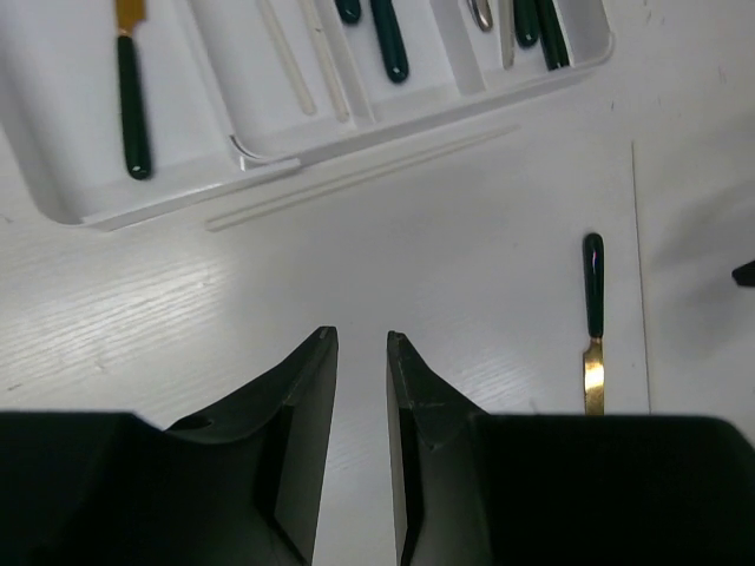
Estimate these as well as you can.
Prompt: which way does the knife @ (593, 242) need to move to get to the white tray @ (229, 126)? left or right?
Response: left

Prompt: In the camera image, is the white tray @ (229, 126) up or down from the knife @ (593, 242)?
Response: up

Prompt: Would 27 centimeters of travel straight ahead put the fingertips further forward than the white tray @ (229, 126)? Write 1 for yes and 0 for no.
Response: 1

